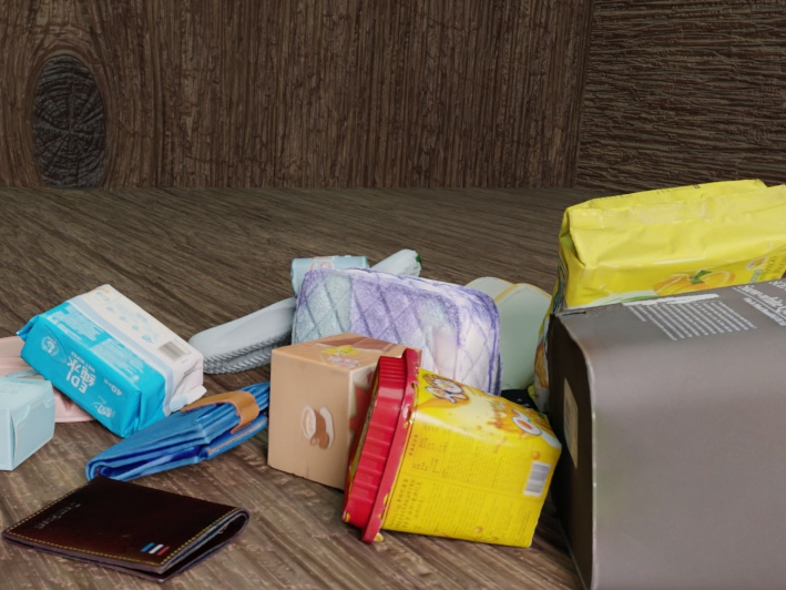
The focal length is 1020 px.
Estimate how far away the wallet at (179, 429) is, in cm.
75.5
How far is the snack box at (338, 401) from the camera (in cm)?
78.0
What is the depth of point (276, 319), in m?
0.955
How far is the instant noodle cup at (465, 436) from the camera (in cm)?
67.9
